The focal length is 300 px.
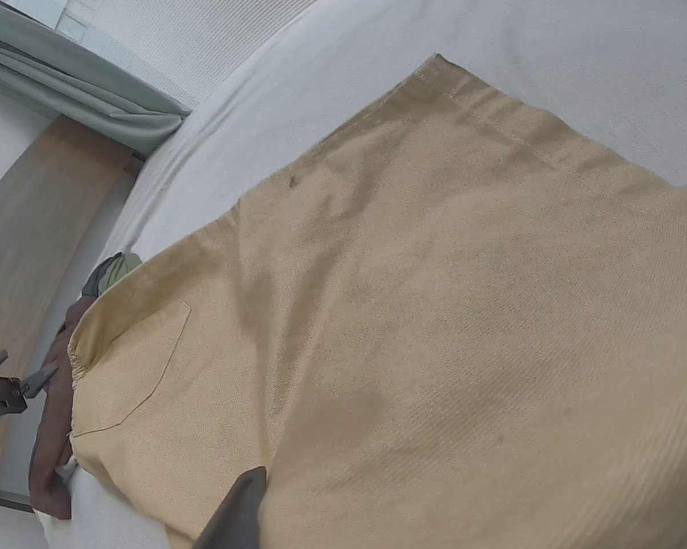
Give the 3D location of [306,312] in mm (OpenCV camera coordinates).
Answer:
(-15, 15, 120)

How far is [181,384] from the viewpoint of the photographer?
5.71 inches

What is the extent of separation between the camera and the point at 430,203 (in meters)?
0.127

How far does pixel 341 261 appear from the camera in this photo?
0.423ft

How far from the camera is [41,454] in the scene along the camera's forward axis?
0.754 ft

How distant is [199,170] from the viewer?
45.6 cm

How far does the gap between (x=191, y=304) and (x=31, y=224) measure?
1.061 meters

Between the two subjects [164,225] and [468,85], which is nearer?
[468,85]

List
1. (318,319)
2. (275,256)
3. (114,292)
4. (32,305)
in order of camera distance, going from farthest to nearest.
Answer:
(32,305), (114,292), (275,256), (318,319)

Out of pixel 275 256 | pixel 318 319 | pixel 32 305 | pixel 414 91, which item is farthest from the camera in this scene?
pixel 32 305

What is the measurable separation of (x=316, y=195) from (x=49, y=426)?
20.04 inches

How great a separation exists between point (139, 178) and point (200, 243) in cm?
114.3

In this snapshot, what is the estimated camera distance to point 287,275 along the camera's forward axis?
130mm

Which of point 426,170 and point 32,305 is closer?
point 426,170

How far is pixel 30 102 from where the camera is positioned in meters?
0.715

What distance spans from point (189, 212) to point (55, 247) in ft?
2.703

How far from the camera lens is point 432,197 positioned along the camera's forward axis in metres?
0.128

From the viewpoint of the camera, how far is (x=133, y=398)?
0.154 m

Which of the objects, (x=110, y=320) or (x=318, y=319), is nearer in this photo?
(x=318, y=319)

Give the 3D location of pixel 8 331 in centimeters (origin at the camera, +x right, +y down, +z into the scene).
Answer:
(-95.8, 13.2, 49.7)

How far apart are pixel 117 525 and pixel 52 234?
1.047m

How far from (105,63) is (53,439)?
1.272 metres

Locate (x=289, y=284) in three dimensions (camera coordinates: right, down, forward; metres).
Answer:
(-0.023, 0.004, 0.127)
